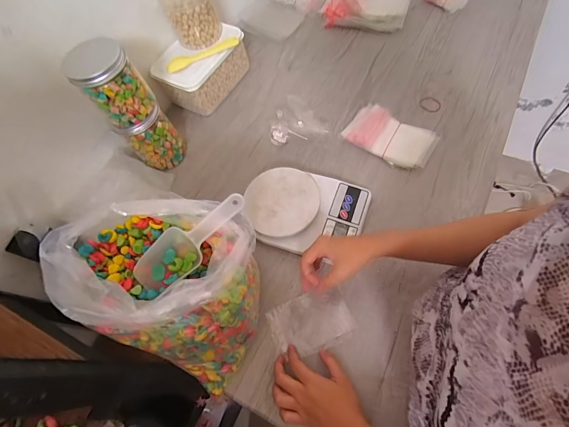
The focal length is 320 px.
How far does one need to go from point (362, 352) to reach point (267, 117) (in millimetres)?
495

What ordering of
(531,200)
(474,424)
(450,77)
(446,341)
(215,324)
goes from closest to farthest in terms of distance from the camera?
(474,424) < (446,341) < (215,324) < (450,77) < (531,200)

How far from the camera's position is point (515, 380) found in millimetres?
201

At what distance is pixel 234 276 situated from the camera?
1.176 feet

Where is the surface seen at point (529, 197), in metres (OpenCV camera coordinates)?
(1.087, -0.071, 1.357)

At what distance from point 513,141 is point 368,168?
107.0cm

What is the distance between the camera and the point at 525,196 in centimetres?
136.7

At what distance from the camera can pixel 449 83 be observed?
687 millimetres

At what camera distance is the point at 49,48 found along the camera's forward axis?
52.7cm

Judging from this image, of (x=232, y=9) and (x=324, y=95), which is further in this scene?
(x=232, y=9)

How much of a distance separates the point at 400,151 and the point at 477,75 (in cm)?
30.3

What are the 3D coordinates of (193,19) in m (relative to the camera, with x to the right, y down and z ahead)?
(-0.173, -0.374, 0.642)

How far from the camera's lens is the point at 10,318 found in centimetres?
51.0

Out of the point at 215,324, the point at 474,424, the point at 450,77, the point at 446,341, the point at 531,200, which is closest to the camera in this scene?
the point at 474,424

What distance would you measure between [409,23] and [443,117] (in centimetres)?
30.6

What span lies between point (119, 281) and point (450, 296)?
0.371 metres

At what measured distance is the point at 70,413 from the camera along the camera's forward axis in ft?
1.278

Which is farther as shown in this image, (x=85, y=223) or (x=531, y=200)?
(x=531, y=200)

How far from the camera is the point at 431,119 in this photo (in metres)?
0.652

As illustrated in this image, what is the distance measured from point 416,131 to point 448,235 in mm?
290

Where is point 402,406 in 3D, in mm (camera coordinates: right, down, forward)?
(168, 274, 449)

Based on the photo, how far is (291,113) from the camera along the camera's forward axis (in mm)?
677
